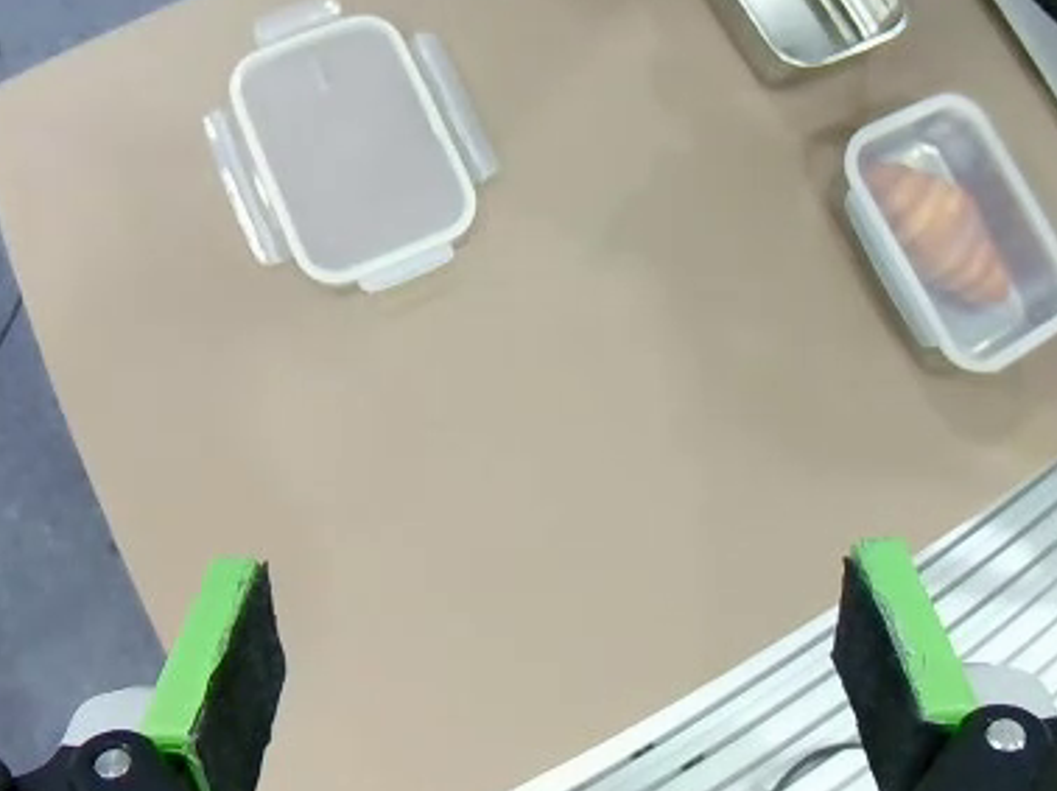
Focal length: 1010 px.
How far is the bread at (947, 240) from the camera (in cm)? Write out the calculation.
True size ~ 12.3 cm
Opposite edges: (905, 165), (985, 306)
Apparent size = sqrt((985 - 905)**2 + (306 - 165)**2) = 162 px
Distance from the camera = focal length * true size / apparent size = 1010 * 12.3 / 162 = 76.7 cm
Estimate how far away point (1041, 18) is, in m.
0.816
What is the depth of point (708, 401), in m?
0.677
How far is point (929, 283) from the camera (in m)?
0.724
